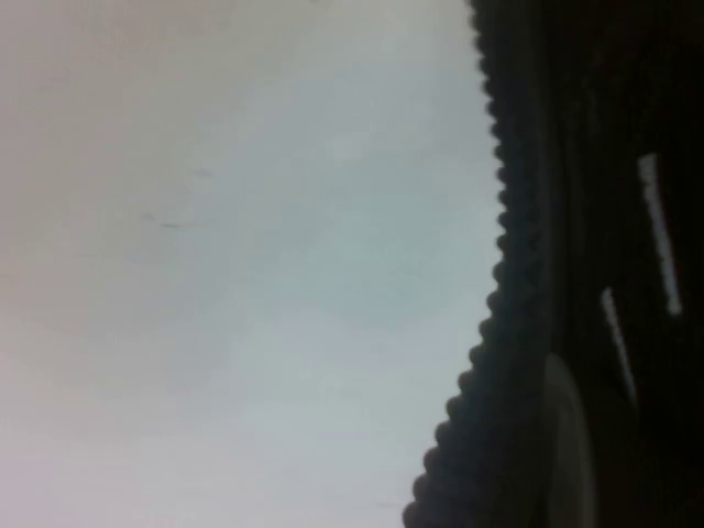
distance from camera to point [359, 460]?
About 31.4 centimetres from the camera.

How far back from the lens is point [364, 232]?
32.0 centimetres, roughly.

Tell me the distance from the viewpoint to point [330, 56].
Around 32.1 centimetres.

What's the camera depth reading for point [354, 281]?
About 31.8 centimetres from the camera.

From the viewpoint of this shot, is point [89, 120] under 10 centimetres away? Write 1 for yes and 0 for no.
0

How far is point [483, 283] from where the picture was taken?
32.8 centimetres from the camera.

